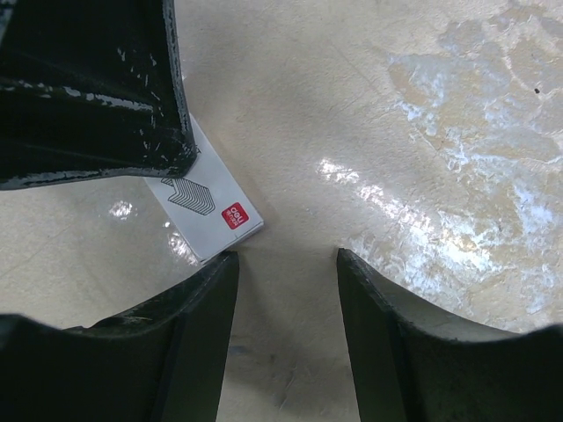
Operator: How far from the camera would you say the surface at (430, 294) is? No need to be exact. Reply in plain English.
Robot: Around 0.15 m.
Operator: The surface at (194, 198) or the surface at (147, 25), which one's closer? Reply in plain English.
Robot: the surface at (147, 25)
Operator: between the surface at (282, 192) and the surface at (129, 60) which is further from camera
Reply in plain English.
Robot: The surface at (282, 192), I'd say.
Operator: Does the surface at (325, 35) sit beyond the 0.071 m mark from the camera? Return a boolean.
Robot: true
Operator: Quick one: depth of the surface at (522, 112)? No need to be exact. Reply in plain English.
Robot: Its depth is about 0.15 m.
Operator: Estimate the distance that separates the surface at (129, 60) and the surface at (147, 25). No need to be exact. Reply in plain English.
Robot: roughly 0.01 m
